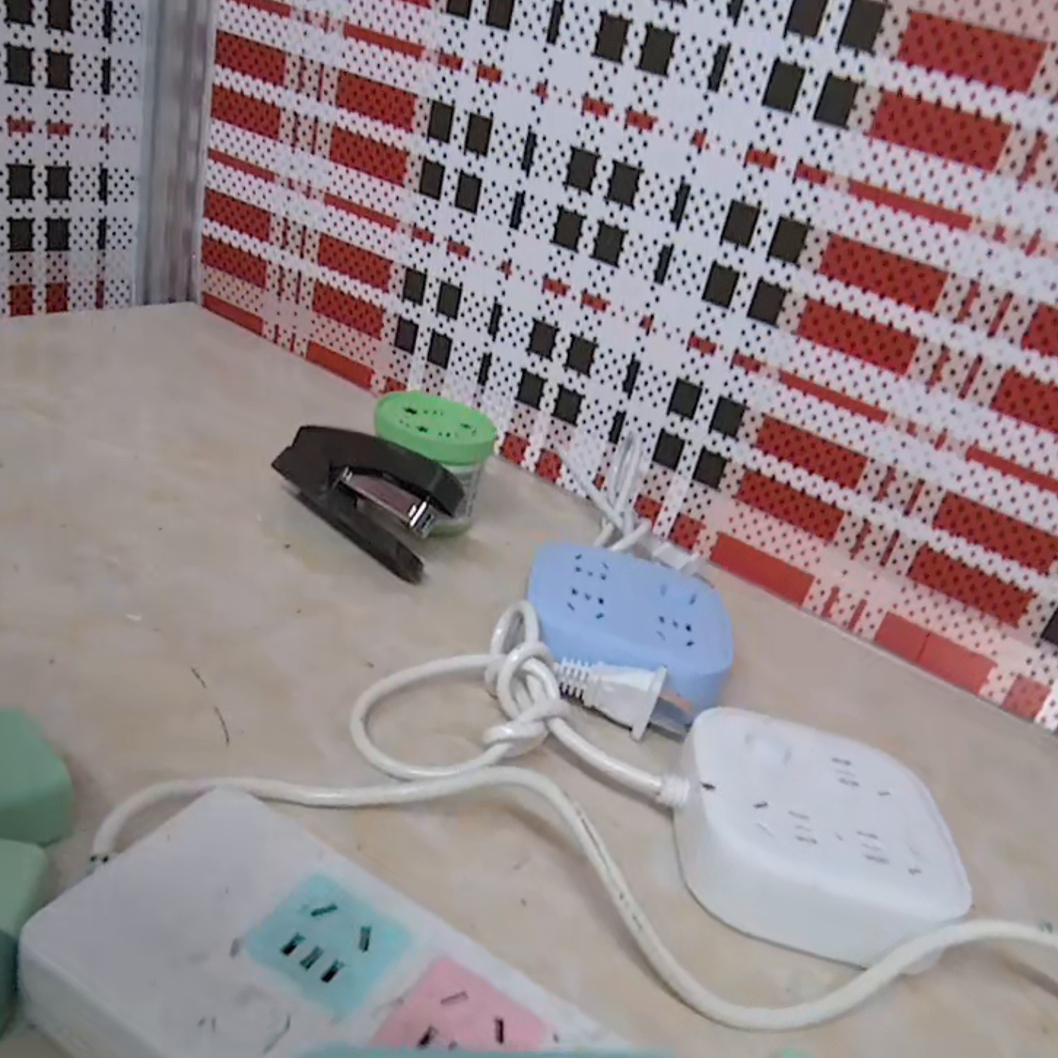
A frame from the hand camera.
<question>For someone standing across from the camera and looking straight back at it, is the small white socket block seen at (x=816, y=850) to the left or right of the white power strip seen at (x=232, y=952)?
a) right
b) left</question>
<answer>b</answer>
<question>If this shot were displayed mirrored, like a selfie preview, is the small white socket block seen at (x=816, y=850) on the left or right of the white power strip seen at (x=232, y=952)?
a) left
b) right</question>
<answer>a</answer>
